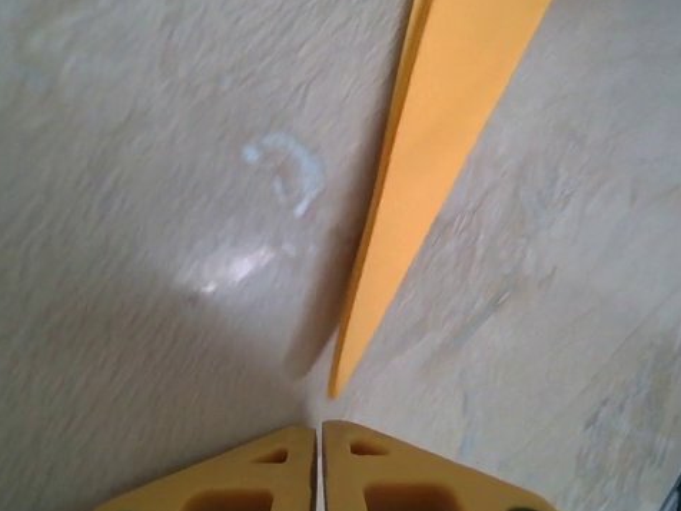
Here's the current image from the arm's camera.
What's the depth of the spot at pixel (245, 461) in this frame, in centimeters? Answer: Approx. 8 cm
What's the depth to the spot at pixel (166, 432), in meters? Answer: Approx. 0.07 m
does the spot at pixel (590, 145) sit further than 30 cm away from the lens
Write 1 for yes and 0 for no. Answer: 0
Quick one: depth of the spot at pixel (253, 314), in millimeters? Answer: Approx. 80 mm
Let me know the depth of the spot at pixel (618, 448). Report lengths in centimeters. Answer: Approx. 22 cm
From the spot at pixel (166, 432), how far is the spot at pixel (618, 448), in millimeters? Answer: Approx. 207 mm
